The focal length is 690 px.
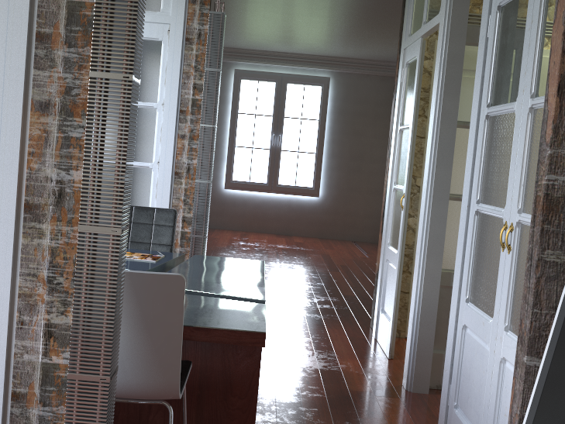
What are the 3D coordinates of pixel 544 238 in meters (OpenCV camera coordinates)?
(0.65, 0.06, 1.74)

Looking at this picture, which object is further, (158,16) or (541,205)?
(158,16)

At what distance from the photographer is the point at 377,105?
37.5 feet

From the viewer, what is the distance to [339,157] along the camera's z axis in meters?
11.5

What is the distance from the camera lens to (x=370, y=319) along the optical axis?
19.3 feet

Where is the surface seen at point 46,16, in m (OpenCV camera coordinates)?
(-0.61, -0.51, 1.74)

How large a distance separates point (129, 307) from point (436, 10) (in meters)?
2.97

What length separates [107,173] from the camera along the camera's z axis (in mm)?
1757

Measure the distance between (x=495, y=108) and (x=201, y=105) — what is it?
7.95 feet

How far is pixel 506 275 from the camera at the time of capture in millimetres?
2693

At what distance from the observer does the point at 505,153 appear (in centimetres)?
286

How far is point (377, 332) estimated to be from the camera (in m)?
5.24

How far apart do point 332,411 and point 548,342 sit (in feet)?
9.93

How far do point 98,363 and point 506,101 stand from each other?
1985 mm

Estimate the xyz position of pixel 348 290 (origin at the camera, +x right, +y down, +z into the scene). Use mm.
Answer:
(676, 806, 7134)

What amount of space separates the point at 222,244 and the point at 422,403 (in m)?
5.99

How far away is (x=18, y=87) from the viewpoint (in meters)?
1.77

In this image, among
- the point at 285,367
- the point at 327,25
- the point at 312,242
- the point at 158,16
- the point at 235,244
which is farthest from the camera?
the point at 312,242

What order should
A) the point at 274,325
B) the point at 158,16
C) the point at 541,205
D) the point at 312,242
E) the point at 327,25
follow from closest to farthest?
the point at 541,205 → the point at 158,16 → the point at 274,325 → the point at 327,25 → the point at 312,242

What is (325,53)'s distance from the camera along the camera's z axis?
35.7ft

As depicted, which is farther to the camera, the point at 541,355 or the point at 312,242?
the point at 312,242

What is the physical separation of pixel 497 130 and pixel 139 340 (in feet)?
5.76
